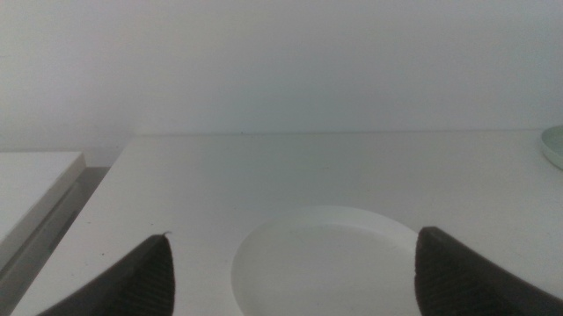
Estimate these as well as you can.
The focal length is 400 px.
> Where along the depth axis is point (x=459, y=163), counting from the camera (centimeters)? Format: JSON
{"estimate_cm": 55.9}
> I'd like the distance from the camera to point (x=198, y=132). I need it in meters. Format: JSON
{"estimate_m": 0.646}
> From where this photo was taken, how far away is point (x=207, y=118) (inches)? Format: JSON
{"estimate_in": 25.0}
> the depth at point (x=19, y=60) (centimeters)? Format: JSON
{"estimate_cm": 58.1}
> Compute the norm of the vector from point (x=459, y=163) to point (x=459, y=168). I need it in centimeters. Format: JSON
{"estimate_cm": 1.3}
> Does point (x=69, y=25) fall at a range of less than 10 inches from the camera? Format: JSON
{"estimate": false}
